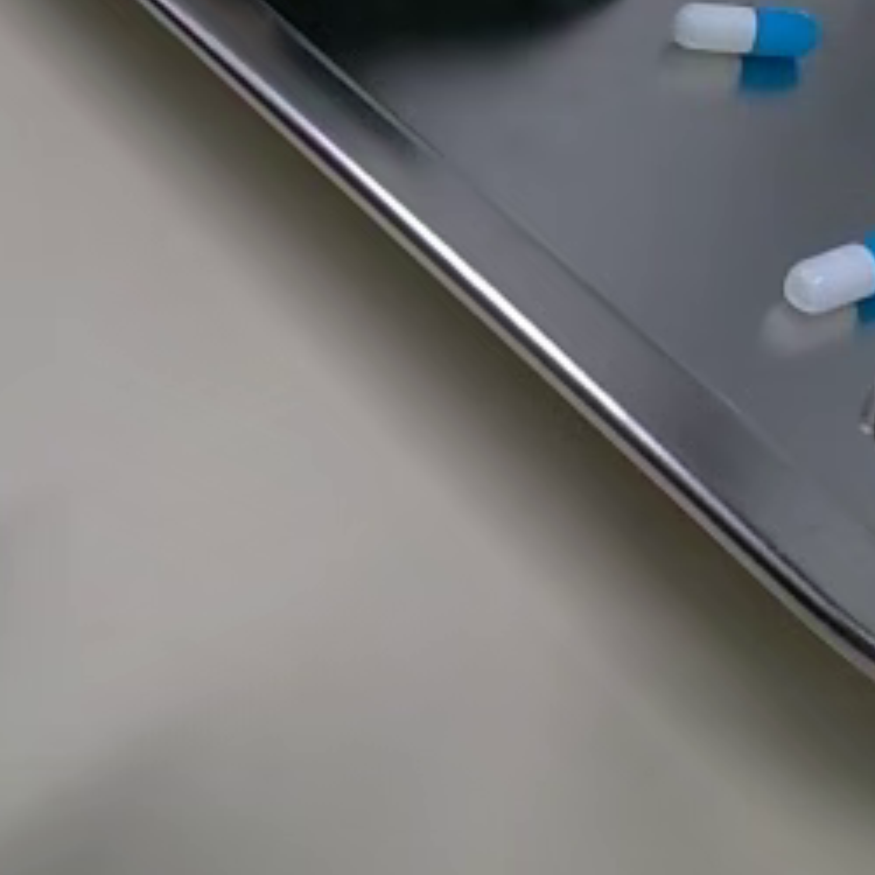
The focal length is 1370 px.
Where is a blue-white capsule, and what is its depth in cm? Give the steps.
Pixel: (729, 29)
Edges: (673, 26), (817, 34)
Span in pixels = √((817 - 673)² + (34 - 26)²) = 144 px
Actual span ≈ 2.3 cm
Depth = focal length × actual span / span in pixels = 1370 × 2.3 / 144 = 21.9 cm
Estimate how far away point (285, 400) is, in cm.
15.3
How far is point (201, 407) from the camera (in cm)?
15.1
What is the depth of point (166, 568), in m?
0.136
